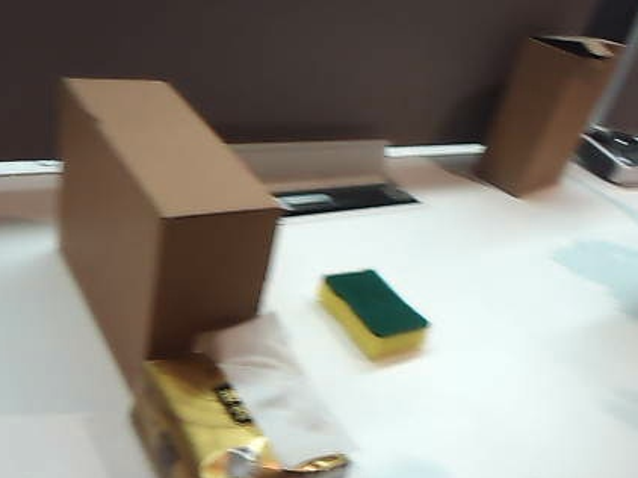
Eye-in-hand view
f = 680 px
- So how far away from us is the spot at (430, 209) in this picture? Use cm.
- Its depth is about 98.3 centimetres.
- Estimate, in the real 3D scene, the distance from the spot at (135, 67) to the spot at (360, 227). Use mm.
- About 329 millimetres apart.
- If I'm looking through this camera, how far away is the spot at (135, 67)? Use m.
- The spot at (135, 67) sits about 0.777 metres away.
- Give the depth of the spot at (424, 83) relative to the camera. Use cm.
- Somewhere near 104.6 centimetres.
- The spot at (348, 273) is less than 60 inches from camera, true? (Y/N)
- Y
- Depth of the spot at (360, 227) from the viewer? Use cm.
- 88.2 centimetres.
